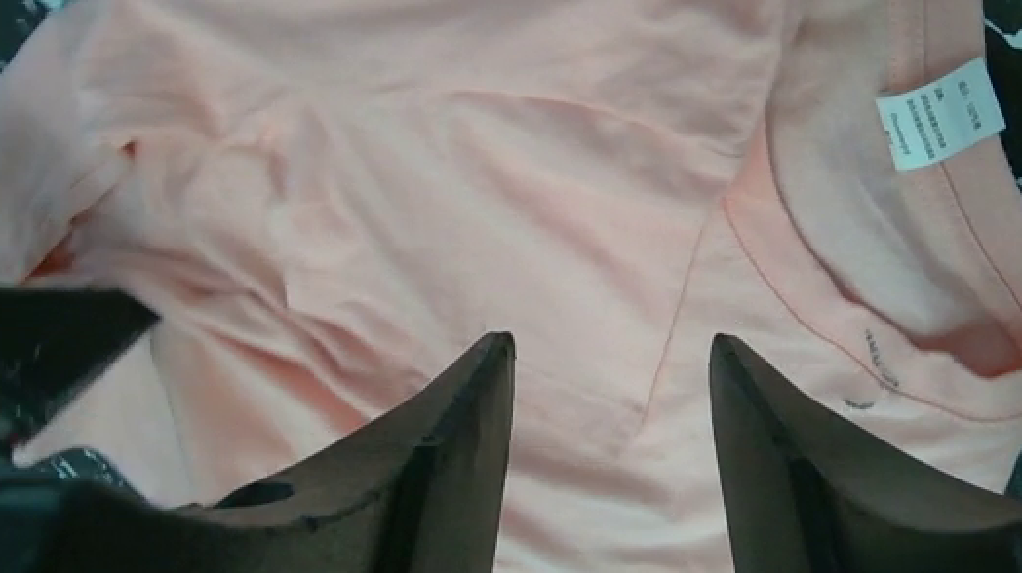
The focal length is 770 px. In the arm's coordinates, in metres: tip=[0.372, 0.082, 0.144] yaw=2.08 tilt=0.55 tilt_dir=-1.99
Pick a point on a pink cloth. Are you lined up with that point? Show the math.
Pink cloth: at (560, 114)
Going straight down, the gripper lands at: (742, 162)
Offset right in the image ≈ -0.063 m
Offset up in the image ≈ 0.012 m
Image right, in the arm's axes = (cos(yaw), sin(yaw)) = (cos(2.08), sin(2.08)) = (-0.487, 0.873)
Image up, in the arm's axes = (-sin(yaw), cos(yaw)) = (-0.873, -0.487)
Move = offset right · image right + offset up · image up = -0.063 · (-0.487, 0.873) + 0.012 · (-0.873, -0.487) = (0.020, -0.061) m
Goal = tip + move = (0.372, 0.082) + (0.020, -0.061) = (0.392, 0.021) m
Length of the move = √(0.020² + (-0.061)²) = 0.064 m
Lined up (within 0.02 m)? 0.064 ≥ 0.02, so no
